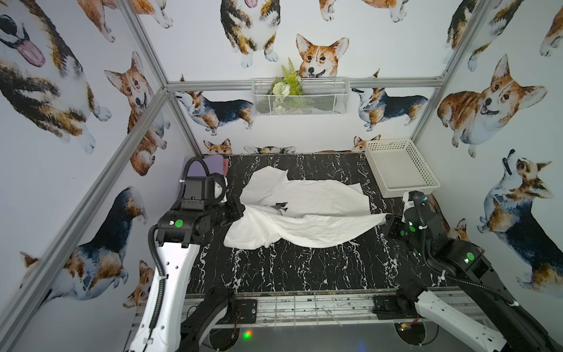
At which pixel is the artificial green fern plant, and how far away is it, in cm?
(288, 84), 83.4 cm
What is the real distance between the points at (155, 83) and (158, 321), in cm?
88.7
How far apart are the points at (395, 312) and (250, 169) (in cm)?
87.7
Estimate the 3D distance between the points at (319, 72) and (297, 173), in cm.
49.2
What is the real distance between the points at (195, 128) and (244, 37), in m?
0.51
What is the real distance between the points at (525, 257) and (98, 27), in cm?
142.0
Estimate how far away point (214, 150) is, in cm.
125.9
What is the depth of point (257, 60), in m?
0.89
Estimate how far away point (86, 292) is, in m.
0.57
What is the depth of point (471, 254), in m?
0.45
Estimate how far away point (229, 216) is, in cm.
59.1
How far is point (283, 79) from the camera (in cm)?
82.1
